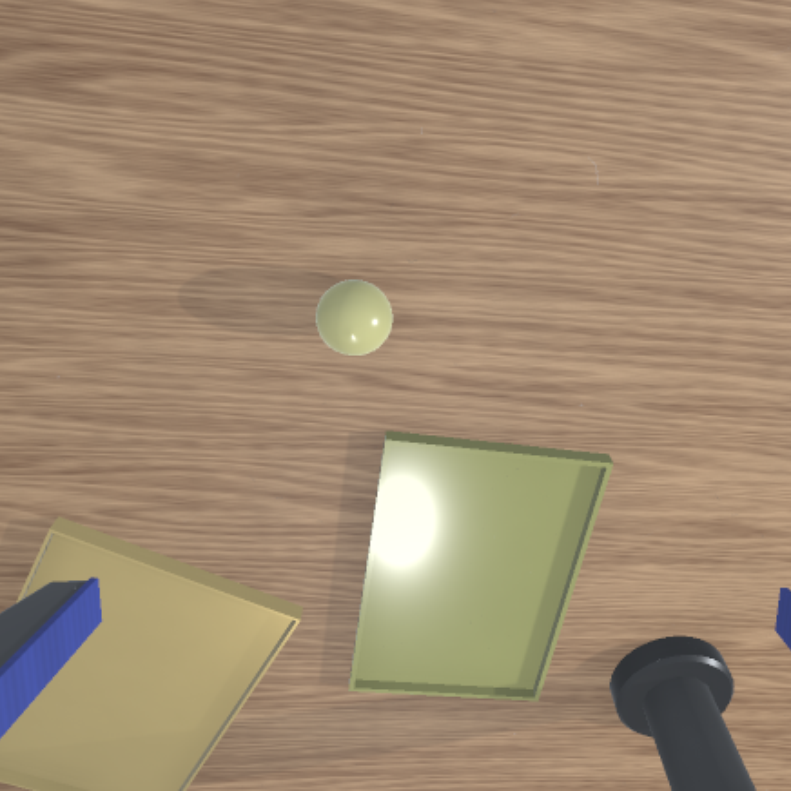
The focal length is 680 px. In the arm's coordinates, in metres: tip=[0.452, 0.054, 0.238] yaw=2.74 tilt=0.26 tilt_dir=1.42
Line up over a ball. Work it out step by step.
Ball: pixel (354, 318)
Where the gripper would land: (415, 193)
Error right in the image ≈ -0.031 m
Error up in the image ≈ -0.053 m
Image right, in the arm's axes = (cos(yaw), sin(yaw)) = (cos(2.74), sin(2.74)) = (-0.920, 0.391)
Image up, in the arm's axes = (-sin(yaw), cos(yaw)) = (-0.391, -0.920)
Move = error right * image right + error up * image up = -0.031 * (-0.920, 0.391) + (-0.053) * (-0.391, -0.920) = (0.049, 0.037) m
Goal = tip + move = (0.452, 0.054) + (0.049, 0.037) = (0.501, 0.091) m
Distance to move = sqrt(0.049^2 + 0.037^2) = 0.061 m
Lined up before moving (within 0.02 m)? 0.061 >= 0.02, so no
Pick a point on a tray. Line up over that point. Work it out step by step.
Tray: pixel (472, 565)
Where the gripper would land: (415, 193)
Error right in the image ≈ 0.037 m
Error up in the image ≈ -0.248 m
Image right, in the arm's axes = (cos(yaw), sin(yaw)) = (cos(2.74), sin(2.74)) = (-0.920, 0.391)
Image up, in the arm's axes = (-sin(yaw), cos(yaw)) = (-0.391, -0.920)
Move = error right * image right + error up * image up = 0.037 * (-0.920, 0.391) + (-0.248) * (-0.391, -0.920) = (0.063, 0.243) m
Goal = tip + move = (0.452, 0.054) + (0.063, 0.243) = (0.515, 0.297) m
Distance to move = sqrt(0.063^2 + 0.243^2) = 0.251 m
Lined up before moving (within 0.02 m)? 0.251 >= 0.02, so no
